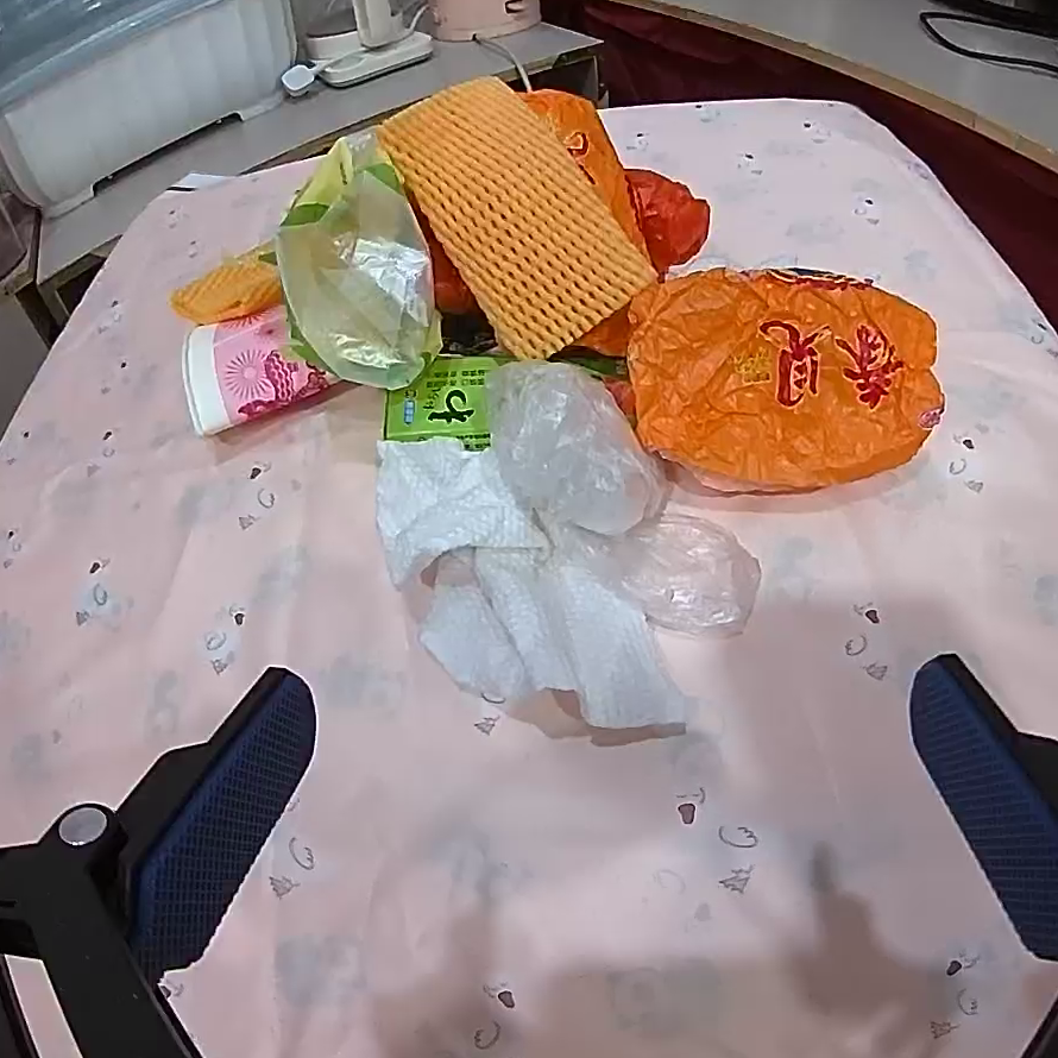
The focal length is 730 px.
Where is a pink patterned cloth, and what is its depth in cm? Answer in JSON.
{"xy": [521, 959], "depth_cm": 19.5}
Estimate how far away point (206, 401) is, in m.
0.326
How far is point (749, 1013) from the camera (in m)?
0.178
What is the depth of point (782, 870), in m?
0.209
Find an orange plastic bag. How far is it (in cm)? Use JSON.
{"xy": [772, 380], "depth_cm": 29.1}
